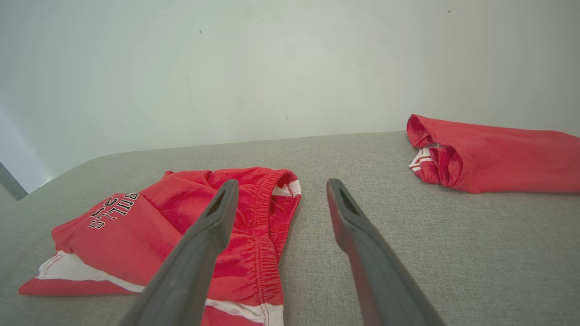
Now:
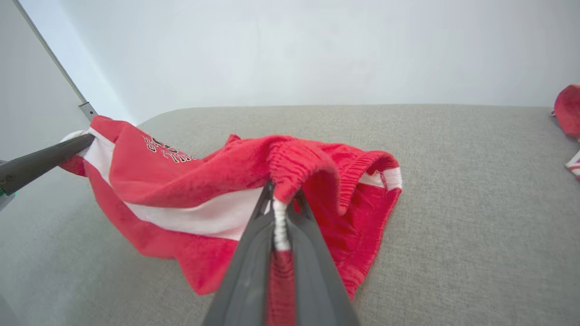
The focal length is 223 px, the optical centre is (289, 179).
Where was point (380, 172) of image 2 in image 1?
[287, 185]
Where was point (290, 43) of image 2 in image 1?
[217, 91]
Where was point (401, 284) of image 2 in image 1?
[304, 258]
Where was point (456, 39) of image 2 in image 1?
[344, 86]
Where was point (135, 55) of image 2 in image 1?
[56, 104]
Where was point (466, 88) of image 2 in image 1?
[358, 121]
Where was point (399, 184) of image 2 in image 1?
[299, 192]
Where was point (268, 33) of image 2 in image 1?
[196, 84]
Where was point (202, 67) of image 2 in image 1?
[132, 113]
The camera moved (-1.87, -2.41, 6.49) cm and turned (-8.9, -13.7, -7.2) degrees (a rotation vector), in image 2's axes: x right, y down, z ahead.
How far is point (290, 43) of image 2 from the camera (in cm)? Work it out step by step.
Match in image 1: (217, 91)
Lens distortion: small
Without the rotation = (217, 91) rotated by (8.9, 13.7, 7.2) degrees = (283, 47)
Shift in x = 283 - 290 = -7 px, too small to triangulate
Depth by eye: about 54.9 cm
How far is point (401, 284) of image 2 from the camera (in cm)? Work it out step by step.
Match in image 1: (304, 258)
Lens distortion: small
Without the rotation = (304, 258) rotated by (8.9, 13.7, 7.2) degrees = (350, 228)
Shift in y = 228 - 284 = -56 px
Pixels from centre = 228 - 179 = 49 px
Depth = (focal length * move down - pixels from centre * move ahead) / shift = (223 * (-2.41) - 49 * 6.49) / (-56) = (-537.43 - 318.01) / (-56) = -855.44 / (-56) = 15.3 cm
